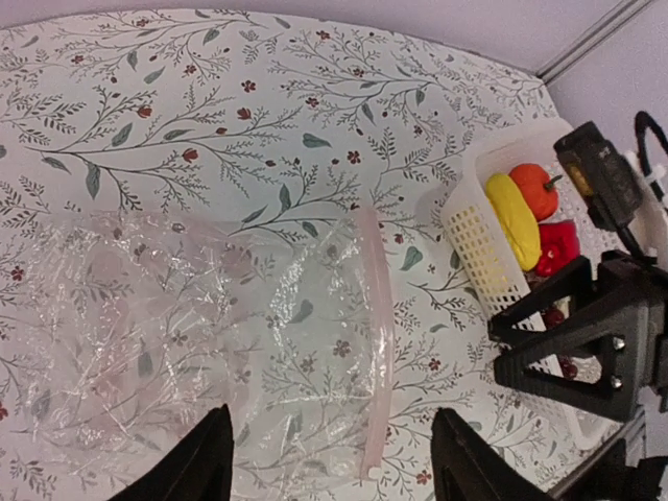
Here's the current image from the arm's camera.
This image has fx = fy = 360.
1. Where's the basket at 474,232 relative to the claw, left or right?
Right.
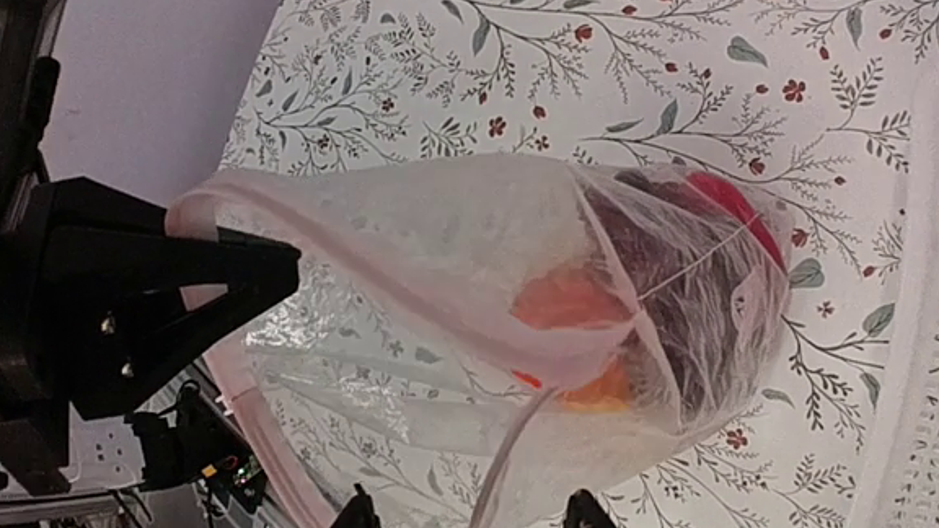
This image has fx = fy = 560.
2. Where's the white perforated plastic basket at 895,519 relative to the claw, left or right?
Right.
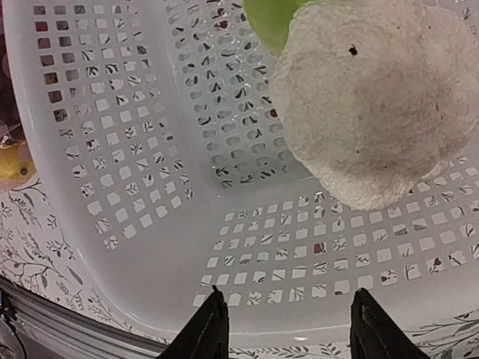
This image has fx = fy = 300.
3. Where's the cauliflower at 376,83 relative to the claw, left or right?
Right.
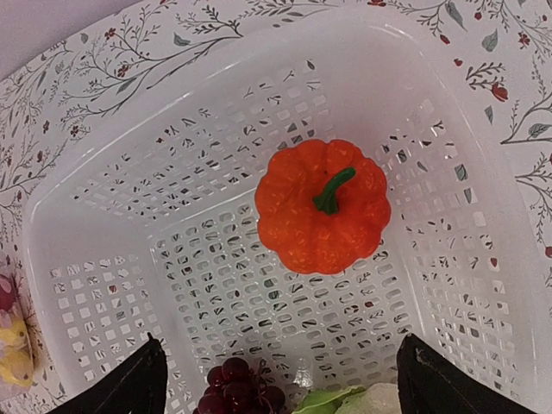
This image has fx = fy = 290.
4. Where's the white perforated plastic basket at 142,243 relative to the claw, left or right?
Left.
